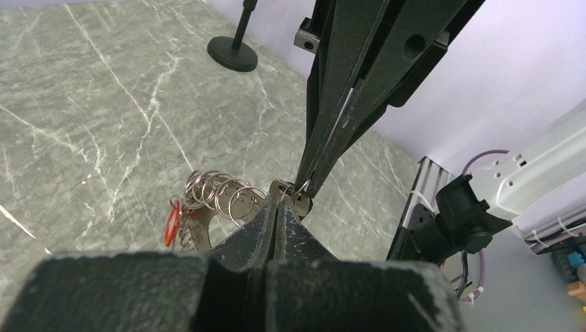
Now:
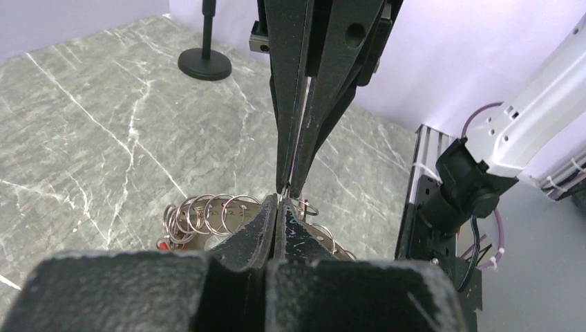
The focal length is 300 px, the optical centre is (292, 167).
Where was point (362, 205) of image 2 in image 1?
[358, 219]
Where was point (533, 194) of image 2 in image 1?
[517, 244]
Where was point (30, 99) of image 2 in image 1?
[61, 48]
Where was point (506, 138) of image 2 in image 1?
[511, 183]
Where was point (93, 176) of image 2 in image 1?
[110, 135]
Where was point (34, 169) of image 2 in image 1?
[54, 115]
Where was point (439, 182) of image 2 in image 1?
[434, 213]
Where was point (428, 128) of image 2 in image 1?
[431, 161]
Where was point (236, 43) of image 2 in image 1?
[265, 41]
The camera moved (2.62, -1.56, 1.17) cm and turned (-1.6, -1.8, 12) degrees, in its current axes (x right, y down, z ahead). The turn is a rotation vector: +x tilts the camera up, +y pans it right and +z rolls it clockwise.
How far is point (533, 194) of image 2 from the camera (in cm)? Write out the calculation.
Same point in image 1: (517, 244)
Lens distortion: small
With the camera's turn undone = (517, 244) rotated by (1.6, 1.8, -12) degrees = (542, 187)
Disparity in x = 542 − 533 = 9 px, too small to triangulate
Depth by eye ≈ 61.7 cm
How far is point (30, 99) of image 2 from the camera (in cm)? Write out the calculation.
Same point in image 1: (61, 48)
Lens distortion: small
With the camera's turn undone = (61, 48) rotated by (1.6, 1.8, -12) degrees = (54, 90)
Disparity in x = 54 − 30 = 24 px
Pixels from centre = 54 − 292 = -238 px
Depth = (focal length × move right − pixels from centre × move ahead) / disparity = (300 × 2.62 − (-238) × 1.17) / 24 = (786 − (-278.46)) / 24 = 1064.46 / 24 = 44.4 cm
